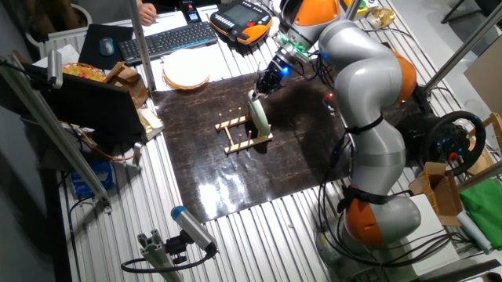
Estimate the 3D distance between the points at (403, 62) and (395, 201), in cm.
38.2
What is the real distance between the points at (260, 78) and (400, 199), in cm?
61.3
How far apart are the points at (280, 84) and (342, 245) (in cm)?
61.0
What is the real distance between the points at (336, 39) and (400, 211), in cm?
51.6
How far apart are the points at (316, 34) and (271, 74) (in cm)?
20.8
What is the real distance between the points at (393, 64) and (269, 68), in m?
0.474
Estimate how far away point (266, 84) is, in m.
1.297
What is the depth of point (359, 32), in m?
1.023
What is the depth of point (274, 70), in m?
1.265
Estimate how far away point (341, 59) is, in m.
1.032
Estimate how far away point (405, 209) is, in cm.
98.5
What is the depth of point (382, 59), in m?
0.920
